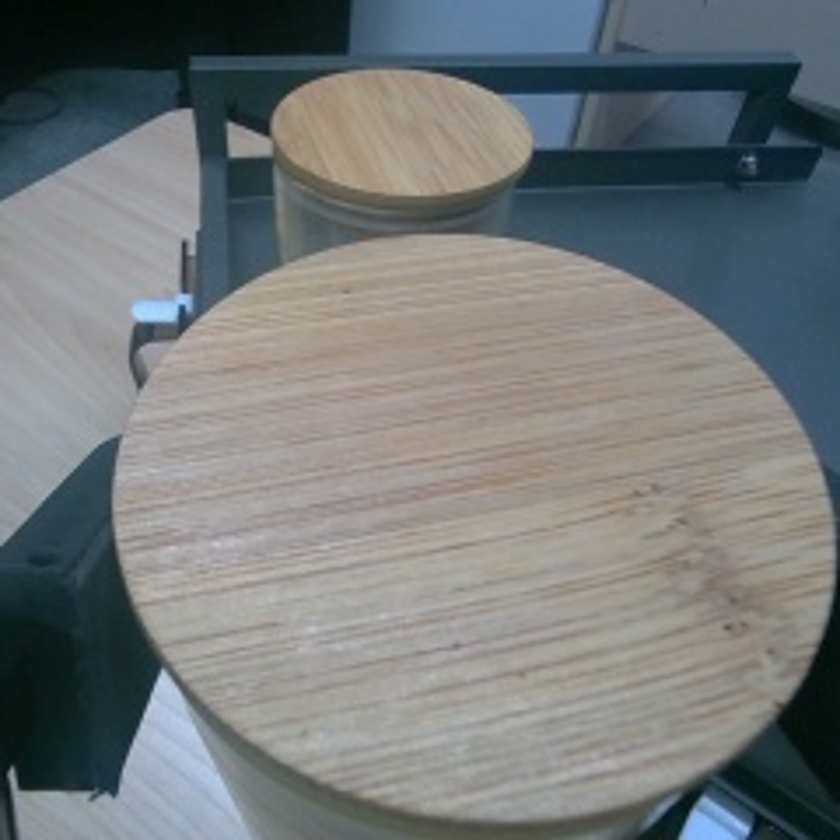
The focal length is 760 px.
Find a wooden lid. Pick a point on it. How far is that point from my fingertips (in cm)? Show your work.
Where the fingertips would meet: pixel (430, 464), depth ≈ 11.2 cm
Wooden lid: pixel (477, 526), depth ≈ 5.7 cm
Ahead = object depth - fingertip depth = 5.7 - 11.2 = -5.5 cm
Right of the fingertips ≈ -0.1 cm
Down from the fingertips ≈ 0.1 cm
Straight-line distance = √(ahead² + right² + down²) = √((-5.5)² + (-0.1)² + 0.1²) = 5.5 cm
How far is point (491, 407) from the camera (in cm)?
6.5
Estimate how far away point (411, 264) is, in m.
0.078
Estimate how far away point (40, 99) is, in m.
1.772
